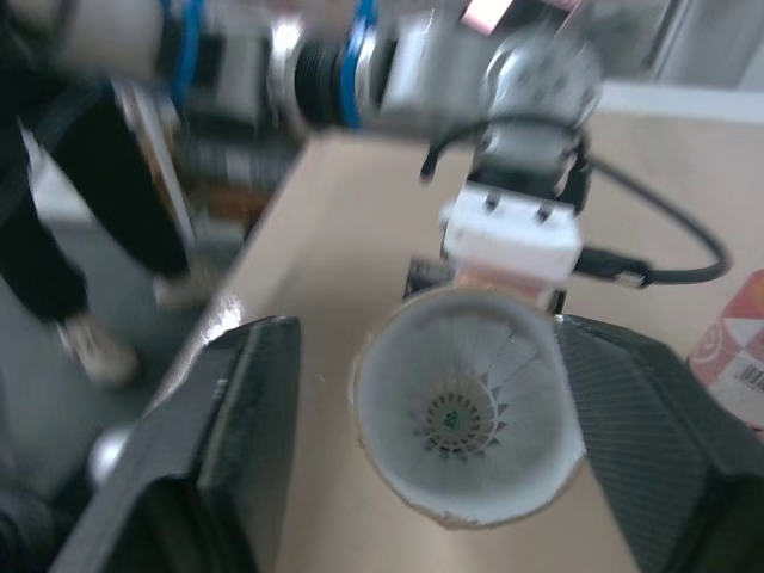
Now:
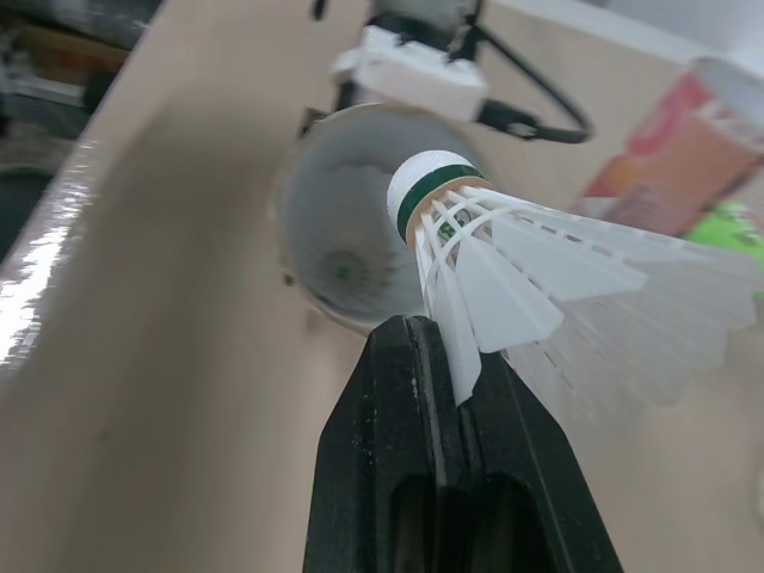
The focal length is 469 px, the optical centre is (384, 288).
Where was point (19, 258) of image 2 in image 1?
hidden
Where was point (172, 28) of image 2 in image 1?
[307, 200]
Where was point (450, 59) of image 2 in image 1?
[544, 214]
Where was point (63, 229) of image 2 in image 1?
hidden
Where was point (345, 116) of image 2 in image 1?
[435, 298]
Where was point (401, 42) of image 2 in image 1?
[490, 210]
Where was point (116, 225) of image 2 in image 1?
hidden
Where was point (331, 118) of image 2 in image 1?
[422, 302]
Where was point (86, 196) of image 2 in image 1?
hidden
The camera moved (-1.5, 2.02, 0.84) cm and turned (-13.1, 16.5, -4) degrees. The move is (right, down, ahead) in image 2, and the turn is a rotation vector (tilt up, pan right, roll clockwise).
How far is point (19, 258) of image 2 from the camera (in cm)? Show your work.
Same point in image 1: hidden, so can't triangulate
Estimated depth ≈ 23.0 cm
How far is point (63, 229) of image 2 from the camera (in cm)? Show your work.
Same point in image 1: hidden, so can't triangulate
Estimated depth ≈ 24.6 cm
